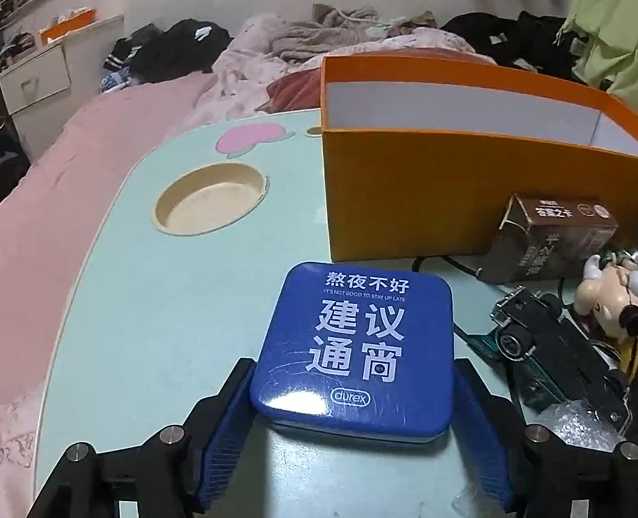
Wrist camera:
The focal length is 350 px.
What's the distance between the pale green table near (x=140, y=328) and the spot at pixel (x=372, y=276)?
a. 24 cm
b. 11 cm
c. 5 cm
d. 50 cm
b

Find the distance between the figurine near (x=618, y=289) and the camera.
a. 7 cm
b. 11 cm
b

I'm wondering how far the small brown carton near (x=556, y=232) is from the open orange box near (x=443, y=187).
a. 1 cm
b. 3 cm
c. 2 cm
d. 5 cm
d

Estimate the distance between the camera and the toy car near (x=550, y=345).
a. 6 cm
b. 4 cm
c. 16 cm
d. 10 cm
d

